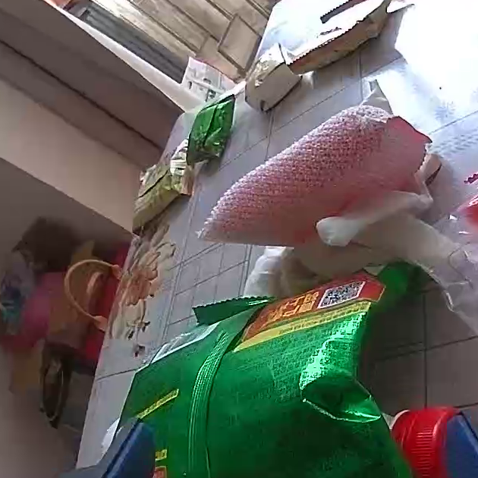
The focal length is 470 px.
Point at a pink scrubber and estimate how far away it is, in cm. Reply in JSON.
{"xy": [362, 154], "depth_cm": 18.0}
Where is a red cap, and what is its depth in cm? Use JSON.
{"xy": [416, 432], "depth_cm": 14.2}
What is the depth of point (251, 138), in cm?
41.4
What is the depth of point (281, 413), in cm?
13.5
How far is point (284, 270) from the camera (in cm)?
24.9
